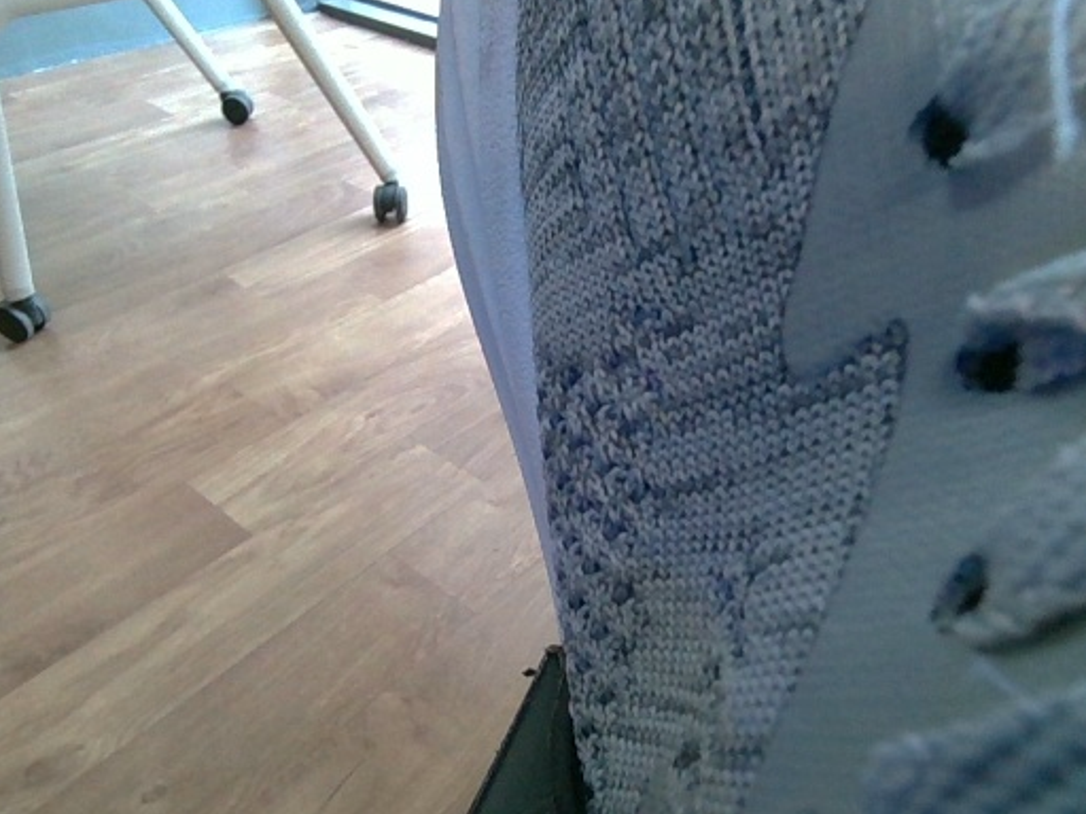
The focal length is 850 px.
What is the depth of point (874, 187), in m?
0.060
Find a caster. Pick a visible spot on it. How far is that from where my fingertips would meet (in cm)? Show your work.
Where the fingertips would meet: at (615, 669), depth ≈ 10.2 cm
Caster: at (20, 321), depth ≈ 97.4 cm
Ahead = object depth − fingertip depth = 97.4 − 10.2 = 87.2 cm
Right of the fingertips ≈ -61.3 cm
Down from the fingertips ≈ -21.9 cm
Distance = √(ahead² + right² + down²) = √(87.2² + (-61.3)² + (-21.9)²) = 108.8 cm
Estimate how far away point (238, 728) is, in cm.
63.6
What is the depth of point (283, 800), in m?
0.598
